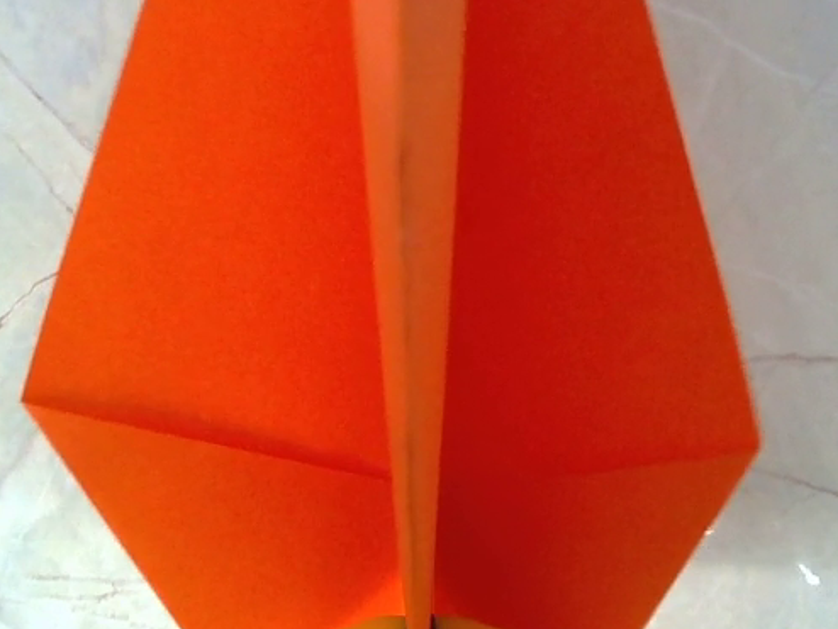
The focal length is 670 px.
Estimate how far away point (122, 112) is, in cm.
8.8
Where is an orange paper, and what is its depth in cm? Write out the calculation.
Location: (280, 312)
Edges: (43, 334), (731, 334)
Span in the image = 731 - 43 = 688 px
Actual span ≈ 9.6 cm
Depth = focal length * actual span / span in the image = 670 * 9.6 / 688 = 9.3 cm
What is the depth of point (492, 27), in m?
0.081
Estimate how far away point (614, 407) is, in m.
0.092
